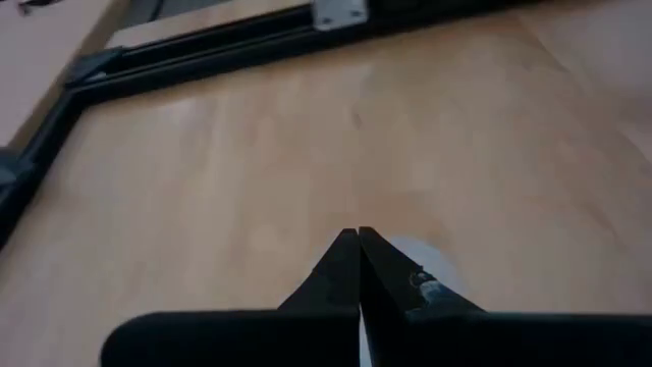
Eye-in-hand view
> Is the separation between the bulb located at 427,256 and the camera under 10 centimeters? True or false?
False.
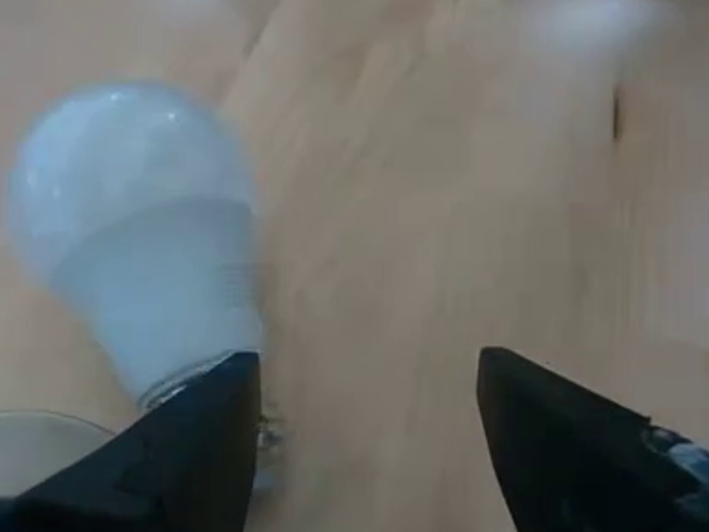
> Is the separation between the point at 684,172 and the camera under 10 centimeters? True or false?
False.
